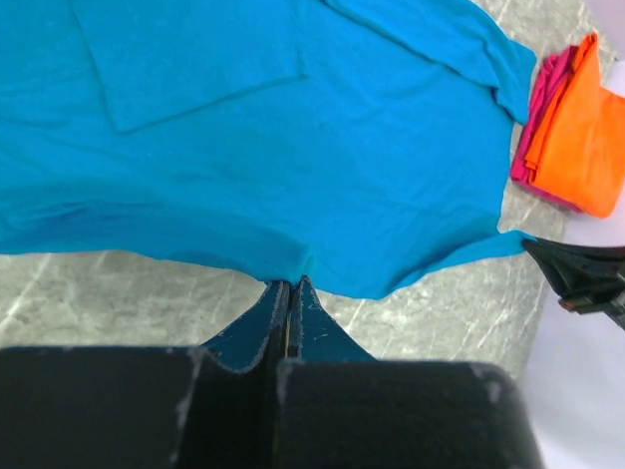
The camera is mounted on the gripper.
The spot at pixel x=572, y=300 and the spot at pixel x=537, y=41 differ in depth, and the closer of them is the spot at pixel x=572, y=300.
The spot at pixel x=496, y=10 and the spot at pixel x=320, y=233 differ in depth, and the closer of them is the spot at pixel x=320, y=233.
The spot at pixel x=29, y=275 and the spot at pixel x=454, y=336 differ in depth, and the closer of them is the spot at pixel x=29, y=275.
